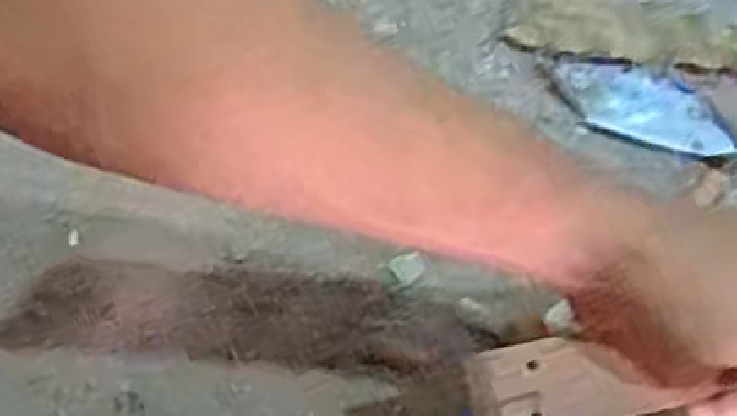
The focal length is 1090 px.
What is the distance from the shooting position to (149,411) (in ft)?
1.625

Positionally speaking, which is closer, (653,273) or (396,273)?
(653,273)

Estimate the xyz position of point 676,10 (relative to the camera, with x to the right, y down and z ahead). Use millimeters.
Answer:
(154, -99, 541)

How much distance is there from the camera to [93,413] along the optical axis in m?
0.495

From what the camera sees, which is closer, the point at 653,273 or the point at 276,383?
the point at 653,273

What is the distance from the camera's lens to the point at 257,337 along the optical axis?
1.658 ft

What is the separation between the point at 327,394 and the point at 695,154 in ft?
0.691

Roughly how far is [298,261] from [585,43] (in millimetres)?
177

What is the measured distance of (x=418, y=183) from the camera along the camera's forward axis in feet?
1.193

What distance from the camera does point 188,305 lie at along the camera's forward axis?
1.659 feet

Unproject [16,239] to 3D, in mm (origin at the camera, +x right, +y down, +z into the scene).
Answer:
(-165, 15, 519)

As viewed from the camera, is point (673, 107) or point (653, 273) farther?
point (673, 107)

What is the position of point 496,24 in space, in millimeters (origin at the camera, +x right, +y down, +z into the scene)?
(63, -91, 540)

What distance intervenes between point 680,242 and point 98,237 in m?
0.273

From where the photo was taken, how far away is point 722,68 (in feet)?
1.723

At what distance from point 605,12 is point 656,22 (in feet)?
0.084

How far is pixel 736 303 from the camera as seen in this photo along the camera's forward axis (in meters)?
0.376

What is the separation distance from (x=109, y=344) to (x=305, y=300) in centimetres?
9.1

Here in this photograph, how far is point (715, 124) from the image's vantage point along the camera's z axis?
0.524 m

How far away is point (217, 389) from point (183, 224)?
7.9 centimetres

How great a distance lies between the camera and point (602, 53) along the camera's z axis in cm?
53.4
